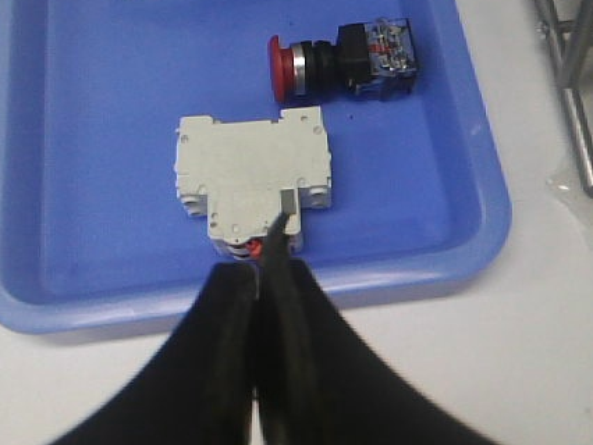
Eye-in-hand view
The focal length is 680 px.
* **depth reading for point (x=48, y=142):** 38cm.
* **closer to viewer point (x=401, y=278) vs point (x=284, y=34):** Point (x=401, y=278).
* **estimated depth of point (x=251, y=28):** 40cm.
